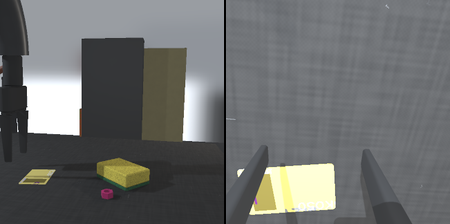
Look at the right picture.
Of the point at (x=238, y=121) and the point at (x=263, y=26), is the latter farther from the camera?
no

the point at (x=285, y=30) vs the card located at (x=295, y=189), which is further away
the card located at (x=295, y=189)

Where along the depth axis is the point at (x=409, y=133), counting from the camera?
0.175 m

